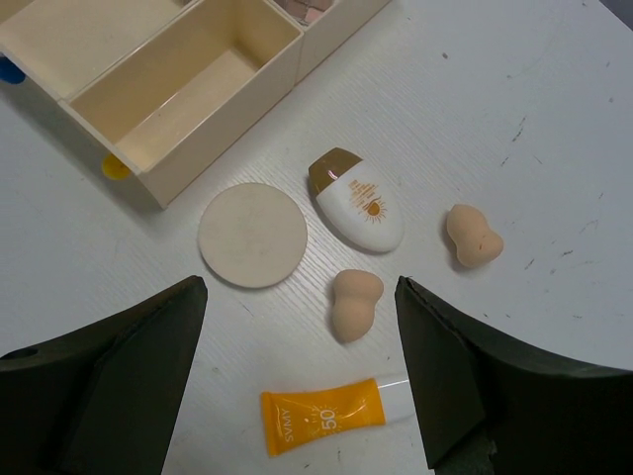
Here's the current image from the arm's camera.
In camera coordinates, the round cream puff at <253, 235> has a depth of 31.6 cm.
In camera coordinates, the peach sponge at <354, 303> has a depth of 29.5 cm.
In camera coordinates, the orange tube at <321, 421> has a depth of 27.8 cm.
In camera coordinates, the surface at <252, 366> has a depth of 30.2 cm.
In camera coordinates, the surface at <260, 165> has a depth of 34.2 cm.
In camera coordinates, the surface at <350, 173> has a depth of 32.6 cm.
